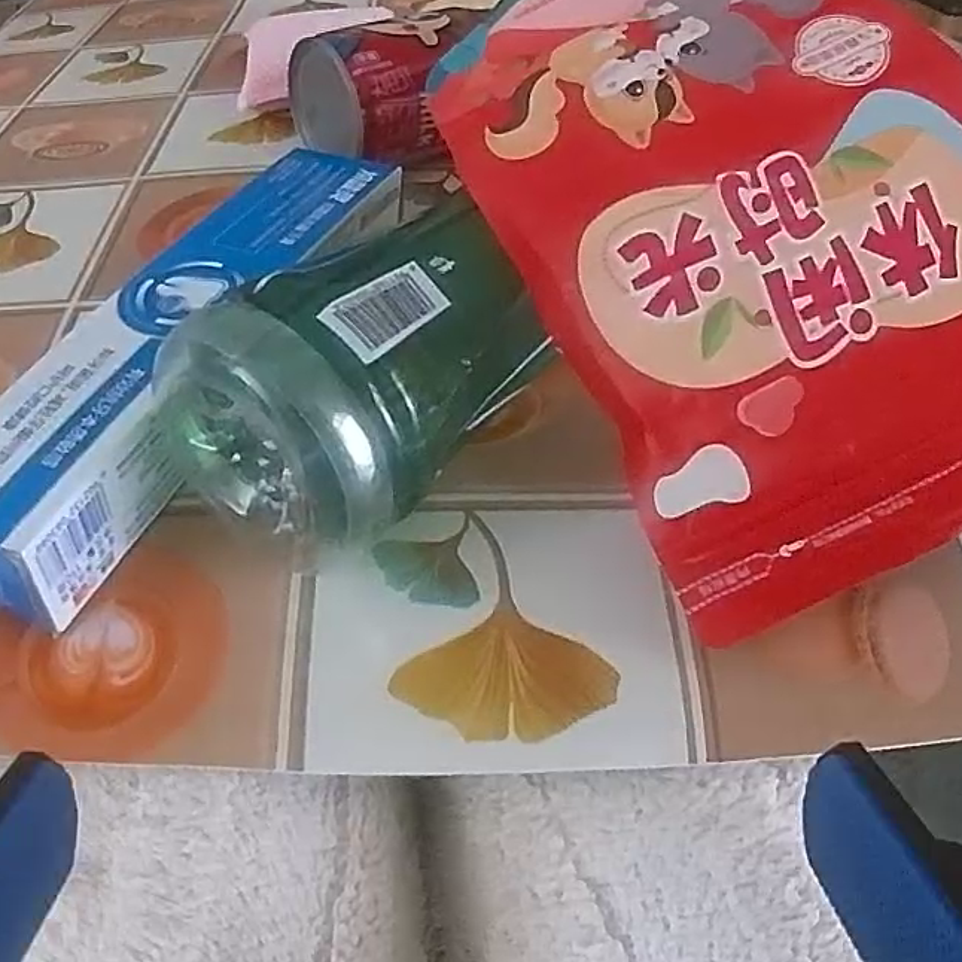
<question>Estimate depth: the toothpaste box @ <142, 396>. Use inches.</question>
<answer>That's 8.7in.</answer>
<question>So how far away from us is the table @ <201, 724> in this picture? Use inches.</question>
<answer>The depth is 7.8in.</answer>
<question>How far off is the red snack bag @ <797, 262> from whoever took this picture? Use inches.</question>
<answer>Its depth is about 7.8in.</answer>
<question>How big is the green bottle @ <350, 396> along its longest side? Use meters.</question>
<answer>It's about 0.100m long.</answer>
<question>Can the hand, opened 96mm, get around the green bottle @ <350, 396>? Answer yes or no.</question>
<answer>Yes</answer>
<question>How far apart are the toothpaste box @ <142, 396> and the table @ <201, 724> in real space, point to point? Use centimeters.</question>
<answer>~8.3cm</answer>
